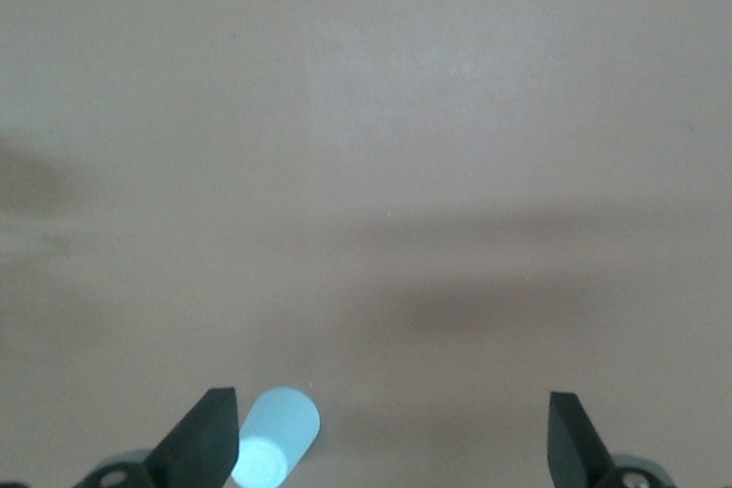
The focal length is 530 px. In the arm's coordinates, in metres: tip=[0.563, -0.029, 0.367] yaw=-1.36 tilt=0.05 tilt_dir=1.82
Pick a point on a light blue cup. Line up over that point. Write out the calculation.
Light blue cup: pixel (283, 421)
Where the gripper would land: (436, 227)
Offset right in the picture ~ -0.150 m
Offset up in the picture ~ -0.187 m
Picture right, in the arm's axes = (cos(yaw), sin(yaw)) = (cos(-1.36), sin(-1.36)) = (0.209, -0.978)
Picture up, in the arm's axes = (-sin(yaw), cos(yaw)) = (0.978, 0.209)
Move = offset right * picture right + offset up * picture up = -0.150 * (0.209, -0.978) + (-0.187) * (0.978, 0.209) = (-0.214, 0.108) m
Goal = tip + move = (0.563, -0.029) + (-0.214, 0.108) = (0.349, 0.079) m
Length of the move = sqrt((-0.214)**2 + 0.108**2) = 0.240 m
Lined up to begin with (within 0.02 m)? 0.240 >= 0.02, so no
